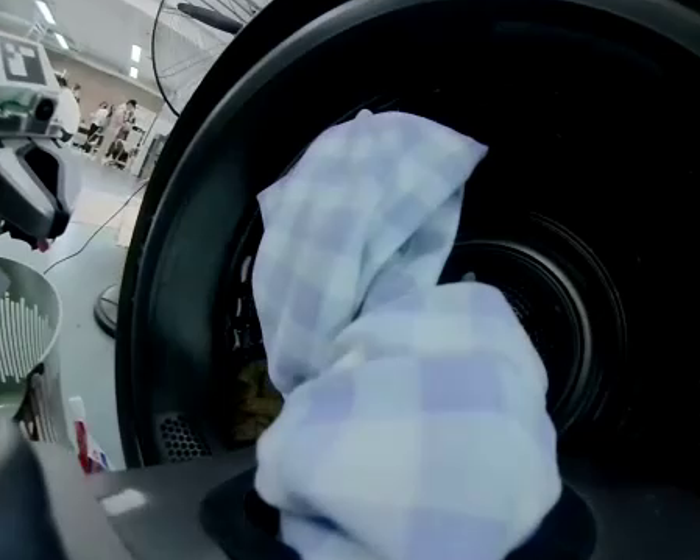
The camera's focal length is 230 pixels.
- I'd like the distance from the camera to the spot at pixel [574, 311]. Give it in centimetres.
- 33.2 centimetres.
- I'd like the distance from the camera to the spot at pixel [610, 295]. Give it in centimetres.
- 27.4 centimetres.
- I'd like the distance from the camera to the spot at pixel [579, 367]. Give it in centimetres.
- 30.2 centimetres.
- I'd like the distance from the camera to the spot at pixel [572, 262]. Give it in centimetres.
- 33.8 centimetres.
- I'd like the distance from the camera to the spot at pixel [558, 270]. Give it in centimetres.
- 36.1 centimetres.
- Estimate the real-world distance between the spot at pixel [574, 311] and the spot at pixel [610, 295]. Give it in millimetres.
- 76 millimetres.
